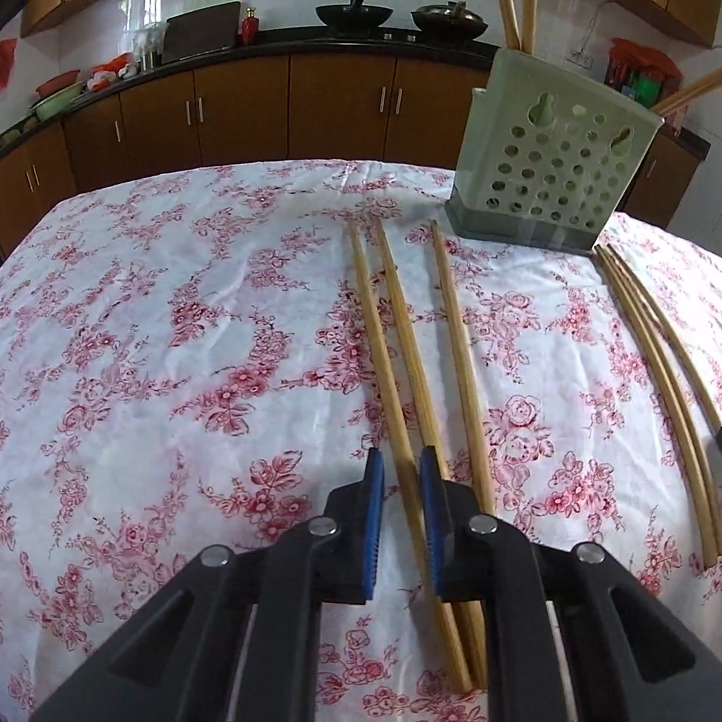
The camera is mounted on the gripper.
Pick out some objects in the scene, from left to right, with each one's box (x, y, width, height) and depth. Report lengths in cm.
1. brown wooden cabinet: [194, 56, 95, 110]; 91.7 cm
2. brown wooden cabinet: [288, 53, 107, 107]; 98.5 cm
3. wooden chopstick: [348, 221, 125, 472]; 8.8 cm
4. wooden chopstick: [376, 219, 112, 470]; 9.9 cm
5. brown wooden cabinet: [383, 59, 105, 110]; 102.2 cm
6. wooden chopstick: [431, 220, 65, 295]; 13.0 cm
7. brown wooden cabinet: [619, 133, 82, 96]; 120.5 cm

